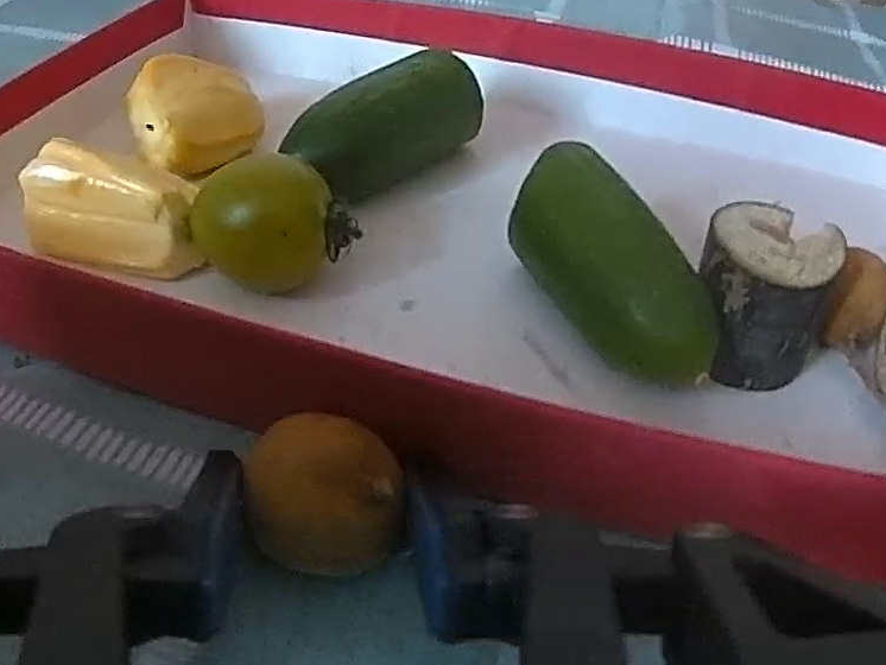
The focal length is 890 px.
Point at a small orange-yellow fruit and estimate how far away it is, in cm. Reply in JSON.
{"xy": [323, 492], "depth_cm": 13.1}
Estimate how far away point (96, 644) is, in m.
0.068
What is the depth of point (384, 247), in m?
0.244
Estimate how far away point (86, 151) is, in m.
0.226
